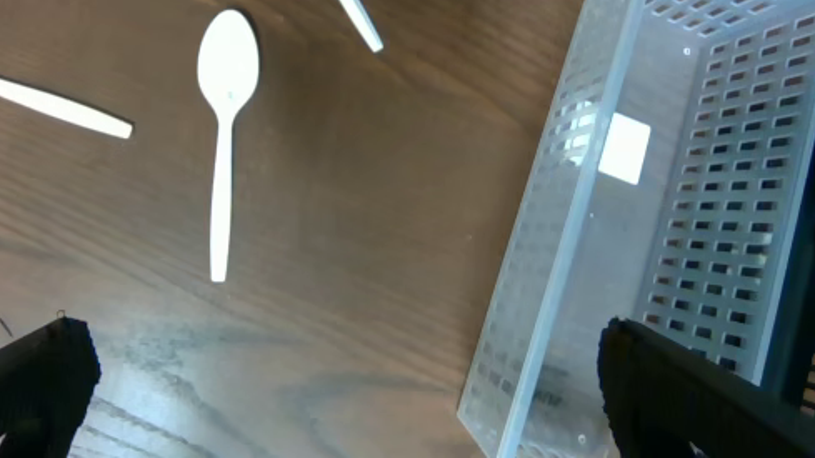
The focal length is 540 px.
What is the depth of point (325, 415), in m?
0.34
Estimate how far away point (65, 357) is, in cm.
8.7
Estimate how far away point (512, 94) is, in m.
0.38
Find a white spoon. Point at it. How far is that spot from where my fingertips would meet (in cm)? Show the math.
Where the fingertips would meet: pixel (335, 350), depth ≈ 9.5 cm
White spoon: pixel (227, 49), depth ≈ 34.5 cm
Ahead = object depth − fingertip depth = 34.5 − 9.5 = 25.0 cm
Right of the fingertips ≈ -7.1 cm
Down from the fingertips ≈ -10.4 cm
Total distance = √(ahead² + right² + down²) = √(25.0² + (-7.1)² + (-10.4)²) = 28.0 cm
